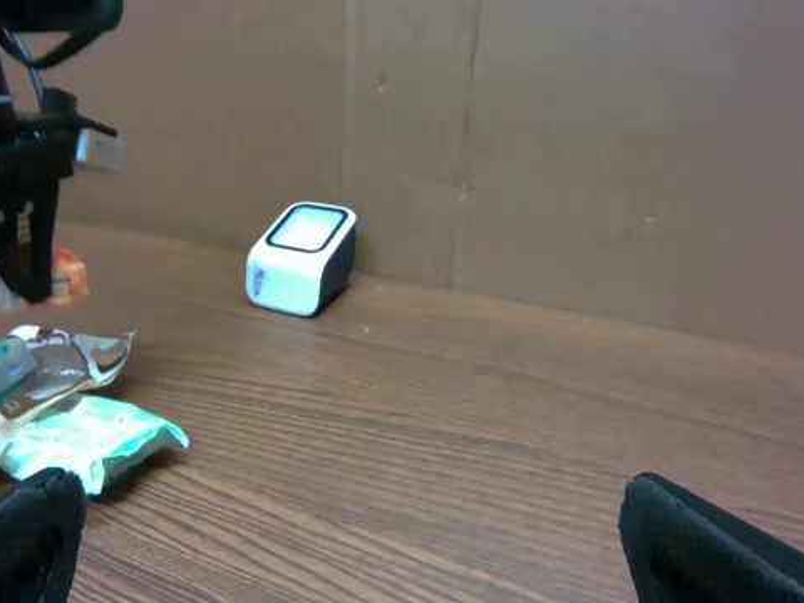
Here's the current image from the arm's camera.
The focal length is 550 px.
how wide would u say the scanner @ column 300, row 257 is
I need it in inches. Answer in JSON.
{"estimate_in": 4.5}
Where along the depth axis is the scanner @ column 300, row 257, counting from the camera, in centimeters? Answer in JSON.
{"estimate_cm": 56.0}
